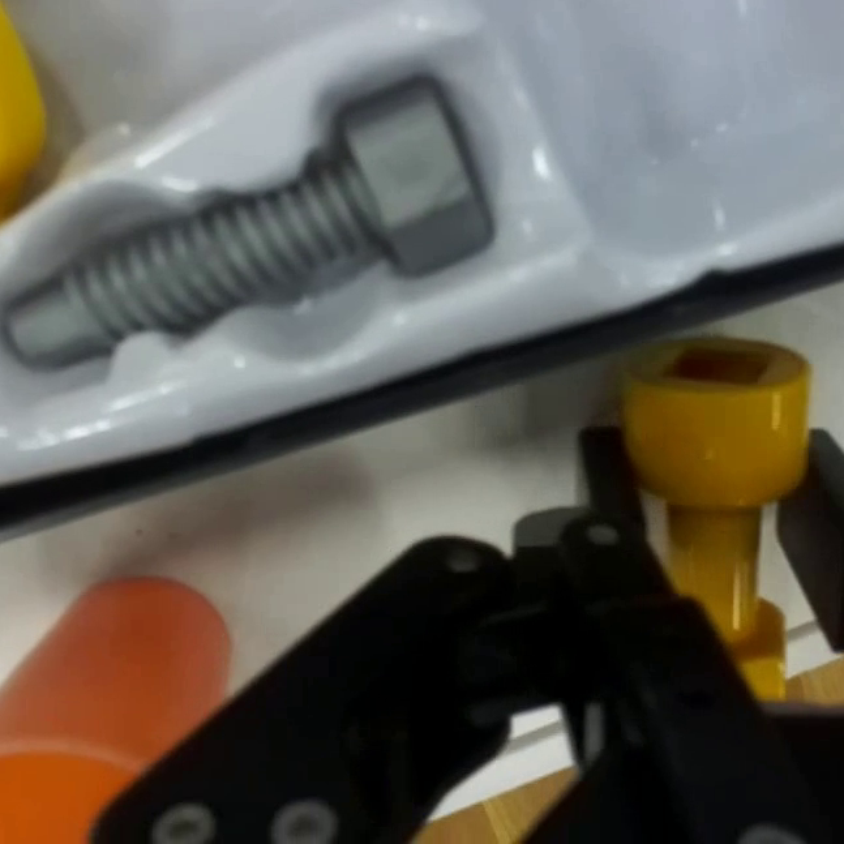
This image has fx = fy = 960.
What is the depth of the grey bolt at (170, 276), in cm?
10.3
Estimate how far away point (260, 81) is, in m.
0.096
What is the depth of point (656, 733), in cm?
8.4
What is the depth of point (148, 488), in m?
0.113
